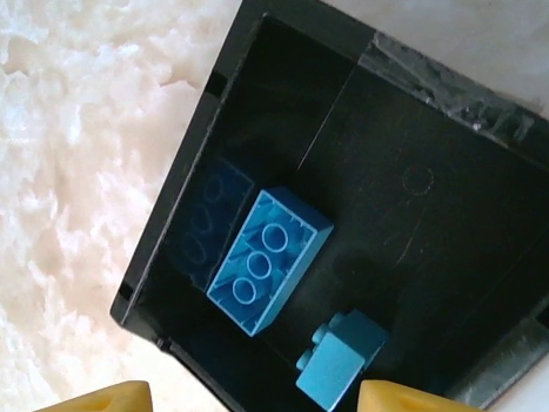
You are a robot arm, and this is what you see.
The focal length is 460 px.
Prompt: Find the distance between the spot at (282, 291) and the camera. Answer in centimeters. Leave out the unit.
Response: 21.0

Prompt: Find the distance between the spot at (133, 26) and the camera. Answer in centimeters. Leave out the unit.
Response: 26.7

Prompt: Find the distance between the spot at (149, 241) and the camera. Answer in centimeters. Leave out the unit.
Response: 17.0

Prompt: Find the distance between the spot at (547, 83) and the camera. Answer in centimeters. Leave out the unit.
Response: 17.1

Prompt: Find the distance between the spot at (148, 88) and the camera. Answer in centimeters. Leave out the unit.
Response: 26.7

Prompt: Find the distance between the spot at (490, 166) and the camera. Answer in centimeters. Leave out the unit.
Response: 18.0

